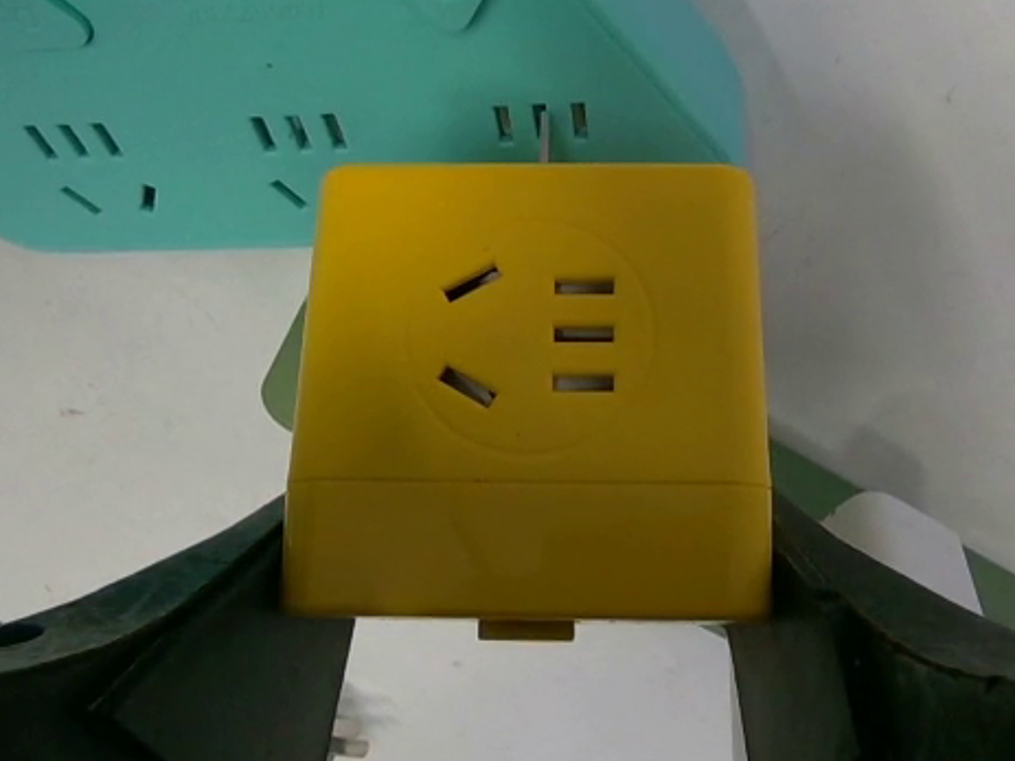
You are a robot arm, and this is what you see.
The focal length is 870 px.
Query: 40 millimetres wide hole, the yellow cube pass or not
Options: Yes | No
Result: No
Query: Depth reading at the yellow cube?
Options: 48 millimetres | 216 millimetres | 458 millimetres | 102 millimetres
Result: 102 millimetres
